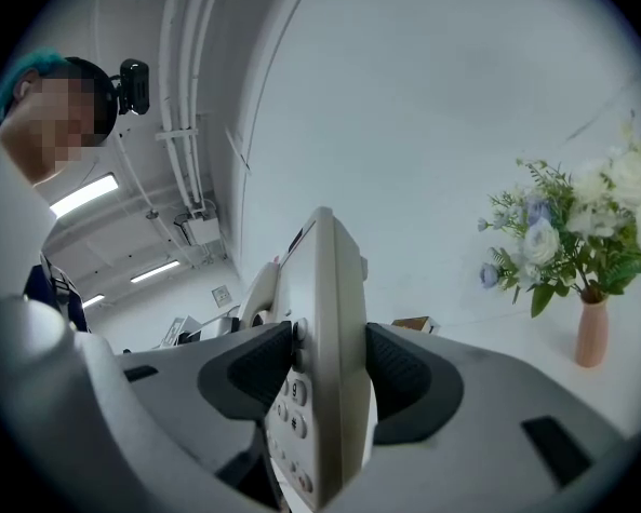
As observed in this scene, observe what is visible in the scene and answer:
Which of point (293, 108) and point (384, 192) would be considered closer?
point (384, 192)

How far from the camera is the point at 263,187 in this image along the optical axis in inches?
42.99

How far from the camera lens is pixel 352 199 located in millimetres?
534

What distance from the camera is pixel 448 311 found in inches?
15.82

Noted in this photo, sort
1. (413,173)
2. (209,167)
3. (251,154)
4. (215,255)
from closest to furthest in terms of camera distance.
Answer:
(413,173)
(251,154)
(209,167)
(215,255)

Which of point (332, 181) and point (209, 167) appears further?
point (209, 167)

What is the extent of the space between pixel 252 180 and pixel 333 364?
4.764ft

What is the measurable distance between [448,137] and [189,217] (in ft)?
11.400

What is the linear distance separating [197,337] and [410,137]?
0.562m

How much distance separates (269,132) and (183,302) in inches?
208.34

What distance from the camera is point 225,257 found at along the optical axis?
497.0 centimetres

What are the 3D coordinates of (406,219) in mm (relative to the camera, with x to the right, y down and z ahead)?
(241, -101, 413)

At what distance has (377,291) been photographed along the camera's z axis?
60.5 centimetres

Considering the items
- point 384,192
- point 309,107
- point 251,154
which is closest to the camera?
point 384,192

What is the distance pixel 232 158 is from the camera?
4.927 ft

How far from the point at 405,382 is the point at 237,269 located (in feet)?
16.954

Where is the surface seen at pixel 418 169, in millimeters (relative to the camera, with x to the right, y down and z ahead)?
(243, -214, 332)

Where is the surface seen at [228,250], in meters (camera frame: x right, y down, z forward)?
(-2.649, -0.164, 4.377)

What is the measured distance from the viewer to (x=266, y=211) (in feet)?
3.926

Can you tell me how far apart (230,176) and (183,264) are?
11.896 ft

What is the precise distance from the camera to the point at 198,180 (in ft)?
5.599

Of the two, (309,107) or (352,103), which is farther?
(309,107)

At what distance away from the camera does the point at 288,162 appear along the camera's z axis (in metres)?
0.745
